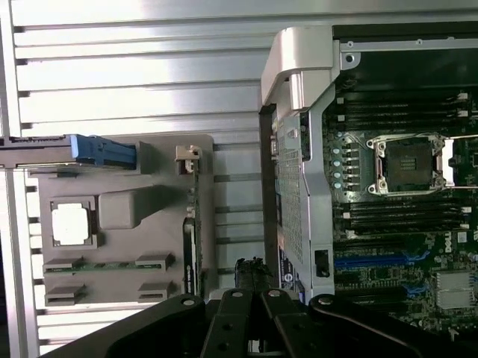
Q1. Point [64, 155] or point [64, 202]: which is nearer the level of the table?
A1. Point [64, 202].

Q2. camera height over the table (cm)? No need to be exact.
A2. 37cm.

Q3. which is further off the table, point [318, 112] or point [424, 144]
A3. Point [318, 112].

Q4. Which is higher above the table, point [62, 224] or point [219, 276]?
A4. Point [62, 224].

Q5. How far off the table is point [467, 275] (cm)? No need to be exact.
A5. 2cm.

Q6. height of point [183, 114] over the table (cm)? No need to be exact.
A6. 0cm.

